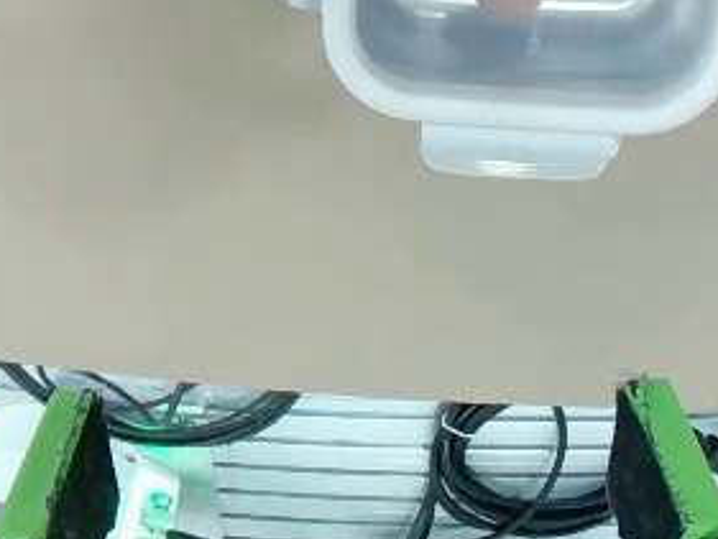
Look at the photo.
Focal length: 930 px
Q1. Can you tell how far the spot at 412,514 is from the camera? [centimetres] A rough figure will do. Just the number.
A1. 70

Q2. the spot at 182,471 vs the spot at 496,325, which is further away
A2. spot at 182,471

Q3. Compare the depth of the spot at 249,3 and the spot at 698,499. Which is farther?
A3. spot at 249,3

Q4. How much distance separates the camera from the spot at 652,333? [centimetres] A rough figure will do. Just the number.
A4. 42

